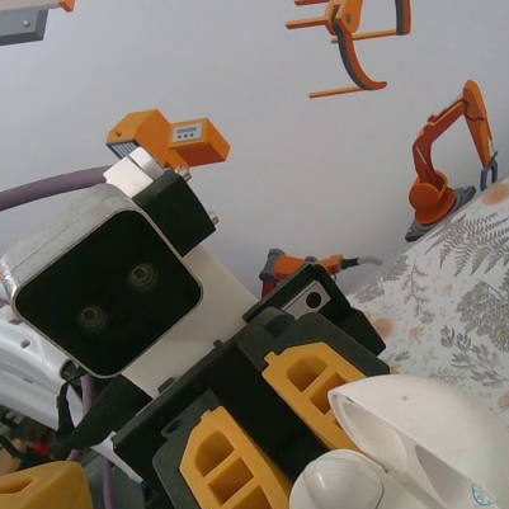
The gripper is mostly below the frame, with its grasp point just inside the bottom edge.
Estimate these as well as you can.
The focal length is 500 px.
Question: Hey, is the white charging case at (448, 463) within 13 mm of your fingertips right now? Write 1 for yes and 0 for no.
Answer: 0

